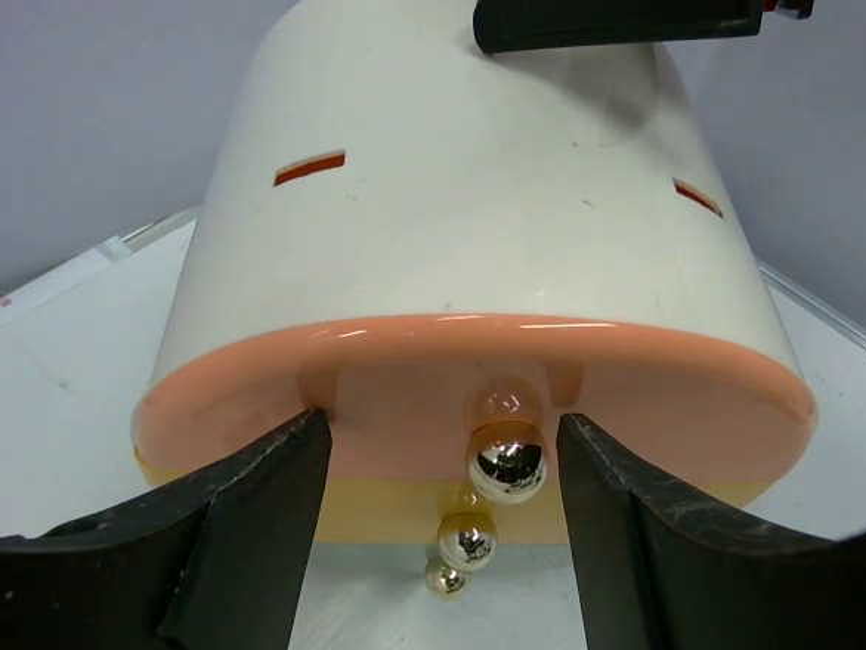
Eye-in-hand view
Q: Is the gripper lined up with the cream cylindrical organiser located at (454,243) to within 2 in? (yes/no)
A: Yes.
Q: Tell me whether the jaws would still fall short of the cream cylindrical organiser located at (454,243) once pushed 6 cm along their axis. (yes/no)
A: No.
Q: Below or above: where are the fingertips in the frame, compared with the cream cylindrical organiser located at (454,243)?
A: Below.
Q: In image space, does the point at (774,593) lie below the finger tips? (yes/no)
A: Yes.
